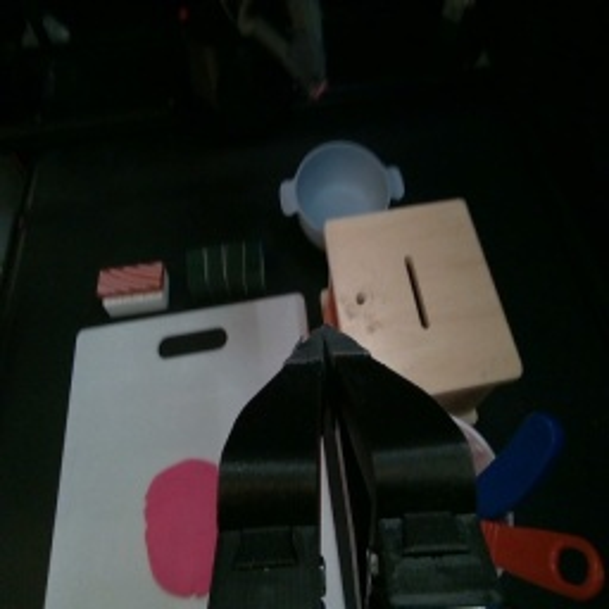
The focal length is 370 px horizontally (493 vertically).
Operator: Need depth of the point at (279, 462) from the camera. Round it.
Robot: About 7 cm
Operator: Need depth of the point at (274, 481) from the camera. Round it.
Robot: About 7 cm
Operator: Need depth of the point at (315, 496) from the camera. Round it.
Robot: About 7 cm
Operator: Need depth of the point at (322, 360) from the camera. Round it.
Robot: About 11 cm
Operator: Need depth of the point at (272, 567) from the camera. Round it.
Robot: About 7 cm
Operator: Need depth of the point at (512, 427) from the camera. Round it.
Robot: About 37 cm
